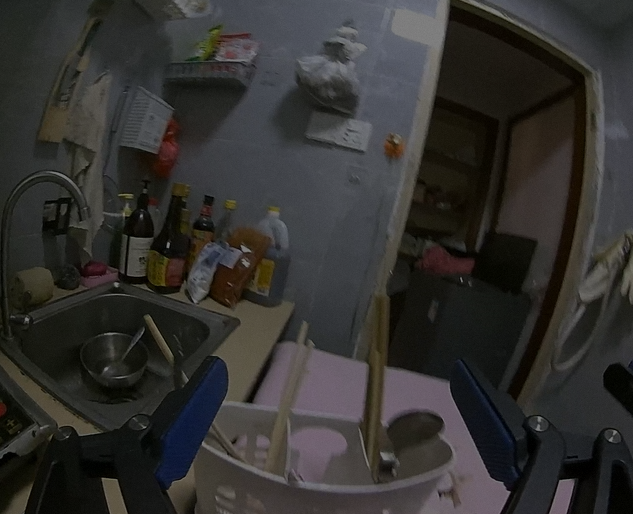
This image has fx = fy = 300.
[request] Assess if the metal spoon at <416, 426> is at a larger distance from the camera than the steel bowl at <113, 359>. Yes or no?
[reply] no
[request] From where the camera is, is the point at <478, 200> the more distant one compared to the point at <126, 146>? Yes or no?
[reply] yes
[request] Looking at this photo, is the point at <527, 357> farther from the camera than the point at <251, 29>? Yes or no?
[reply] yes
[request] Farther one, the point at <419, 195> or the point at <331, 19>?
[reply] the point at <419, 195>
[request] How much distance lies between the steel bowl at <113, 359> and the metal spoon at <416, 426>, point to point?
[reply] 25.2 inches
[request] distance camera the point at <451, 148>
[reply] 78.7 inches
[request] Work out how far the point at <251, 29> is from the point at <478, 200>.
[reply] 72.6 inches
